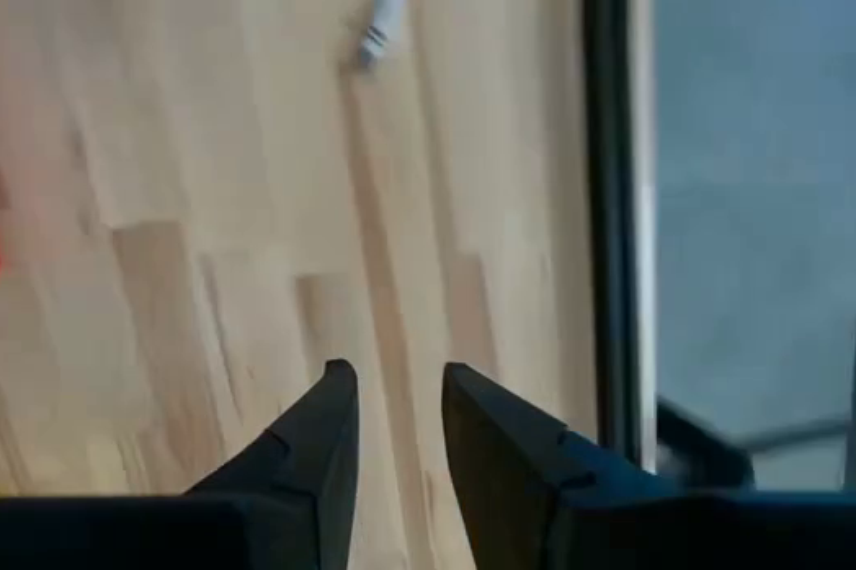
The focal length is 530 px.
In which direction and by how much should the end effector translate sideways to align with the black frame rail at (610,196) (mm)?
Looks like 136 mm to the right.
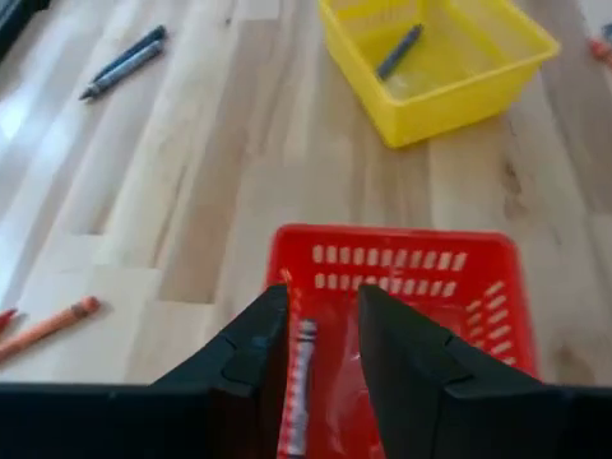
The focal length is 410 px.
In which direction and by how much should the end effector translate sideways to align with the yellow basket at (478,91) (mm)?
Looks like 107 mm to the right.
